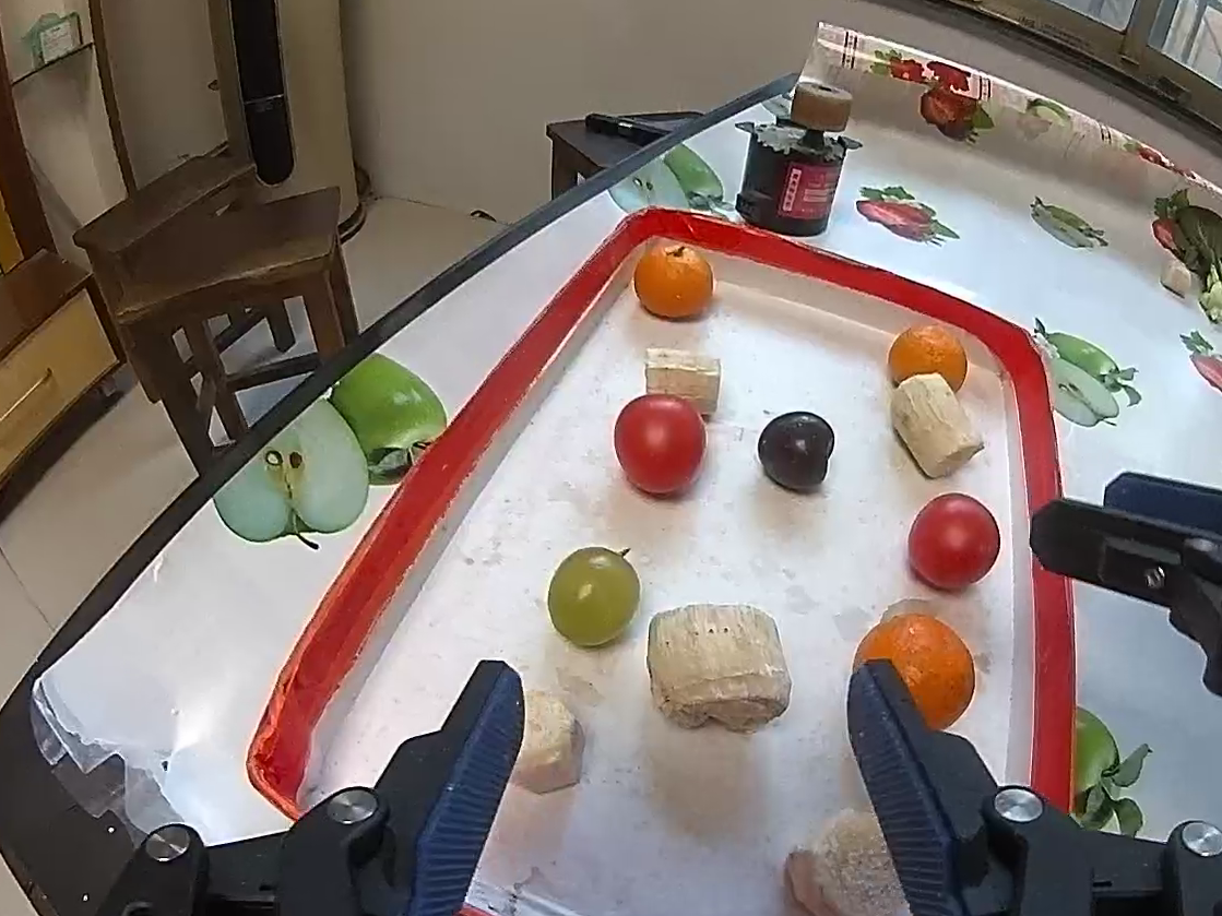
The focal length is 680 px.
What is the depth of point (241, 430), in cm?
118.0
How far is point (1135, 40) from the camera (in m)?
0.893
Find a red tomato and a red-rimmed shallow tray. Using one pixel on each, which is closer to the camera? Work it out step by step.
Red tomato: pixel (660, 430), depth ≈ 21.8 cm
Red-rimmed shallow tray: pixel (648, 873), depth ≈ 15.3 cm
Comparison: 15.3 < 21.8
Answer: red-rimmed shallow tray
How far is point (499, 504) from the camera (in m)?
0.221
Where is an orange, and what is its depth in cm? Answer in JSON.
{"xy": [921, 647], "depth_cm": 17.0}
